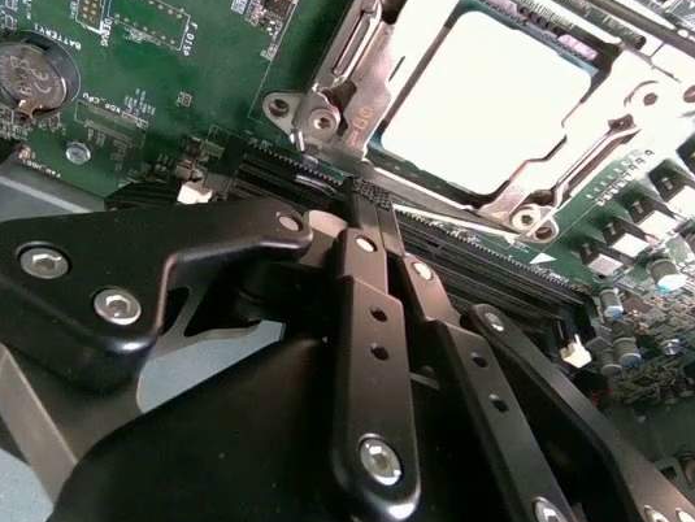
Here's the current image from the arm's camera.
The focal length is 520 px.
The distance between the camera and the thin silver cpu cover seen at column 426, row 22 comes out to 11.8 centimetres.
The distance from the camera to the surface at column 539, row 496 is 7.1 centimetres.
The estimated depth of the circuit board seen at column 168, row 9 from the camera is 12.7 centimetres.
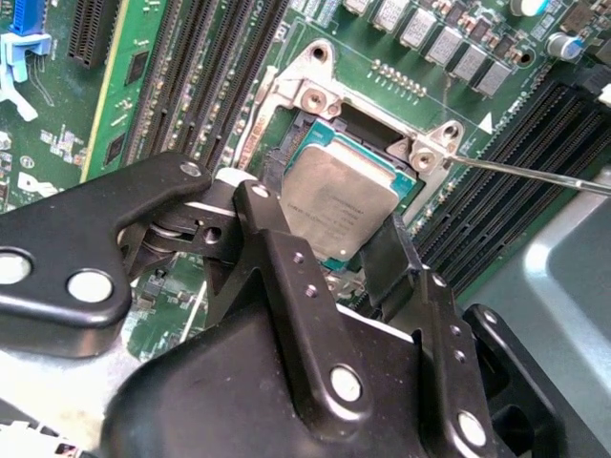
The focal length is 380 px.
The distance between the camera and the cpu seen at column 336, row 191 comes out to 14.1 centimetres.
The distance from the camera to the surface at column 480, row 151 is 14.3 centimetres.
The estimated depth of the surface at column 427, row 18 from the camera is 11.3 centimetres.
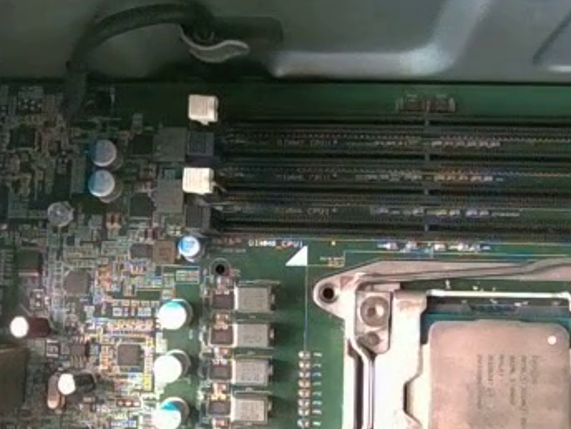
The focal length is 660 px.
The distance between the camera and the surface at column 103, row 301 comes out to 19.5 centimetres.
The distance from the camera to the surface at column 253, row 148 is 19.6 centimetres.
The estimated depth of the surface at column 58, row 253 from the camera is 19.8 centimetres.
